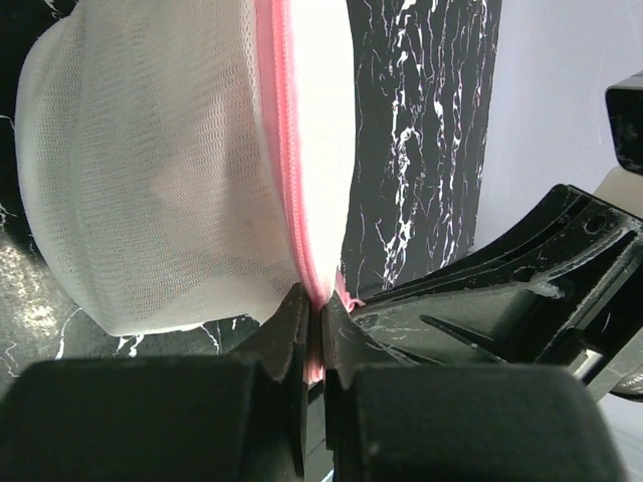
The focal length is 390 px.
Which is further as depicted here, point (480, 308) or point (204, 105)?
point (480, 308)

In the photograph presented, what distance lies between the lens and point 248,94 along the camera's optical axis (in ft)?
0.403

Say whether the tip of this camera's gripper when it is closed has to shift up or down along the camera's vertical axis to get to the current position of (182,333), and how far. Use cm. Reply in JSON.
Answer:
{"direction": "down", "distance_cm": 4.1}

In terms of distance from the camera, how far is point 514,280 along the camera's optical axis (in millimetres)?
162

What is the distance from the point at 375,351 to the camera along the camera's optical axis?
3.30 inches

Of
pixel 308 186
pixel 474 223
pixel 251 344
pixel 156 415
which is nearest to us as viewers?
pixel 156 415

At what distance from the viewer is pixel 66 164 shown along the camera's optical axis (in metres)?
0.169

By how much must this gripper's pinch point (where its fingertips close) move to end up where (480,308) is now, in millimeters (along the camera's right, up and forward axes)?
(71, -9, 23)

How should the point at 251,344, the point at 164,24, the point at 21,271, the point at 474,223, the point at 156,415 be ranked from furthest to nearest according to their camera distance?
the point at 474,223, the point at 21,271, the point at 164,24, the point at 251,344, the point at 156,415

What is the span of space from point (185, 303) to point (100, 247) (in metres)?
0.044

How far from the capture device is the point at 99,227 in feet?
0.540

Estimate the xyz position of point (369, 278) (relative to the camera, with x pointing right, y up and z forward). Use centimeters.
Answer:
(5.1, -3.8, 43.7)

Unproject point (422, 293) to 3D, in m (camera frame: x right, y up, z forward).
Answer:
(0.045, -0.022, 0.176)

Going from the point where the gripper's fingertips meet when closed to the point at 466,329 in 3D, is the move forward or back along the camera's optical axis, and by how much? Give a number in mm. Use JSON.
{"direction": "forward", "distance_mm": 29}

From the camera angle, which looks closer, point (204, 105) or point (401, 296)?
point (204, 105)

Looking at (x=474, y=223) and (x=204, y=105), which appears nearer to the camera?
(x=204, y=105)

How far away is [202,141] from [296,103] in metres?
0.047

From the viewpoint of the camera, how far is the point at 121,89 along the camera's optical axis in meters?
0.152

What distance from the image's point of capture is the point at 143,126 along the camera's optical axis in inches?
5.91

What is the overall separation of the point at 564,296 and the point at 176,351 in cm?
23.0

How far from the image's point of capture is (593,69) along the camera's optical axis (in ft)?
1.797

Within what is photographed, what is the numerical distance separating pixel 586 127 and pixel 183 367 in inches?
27.33

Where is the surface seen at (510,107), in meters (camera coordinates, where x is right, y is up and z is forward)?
(0.301, 0.220, 0.624)

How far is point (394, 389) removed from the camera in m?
0.040

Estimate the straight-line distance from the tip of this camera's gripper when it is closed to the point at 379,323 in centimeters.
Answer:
4.4

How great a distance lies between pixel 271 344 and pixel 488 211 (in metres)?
0.686

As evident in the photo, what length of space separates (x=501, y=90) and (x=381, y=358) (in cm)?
65.3
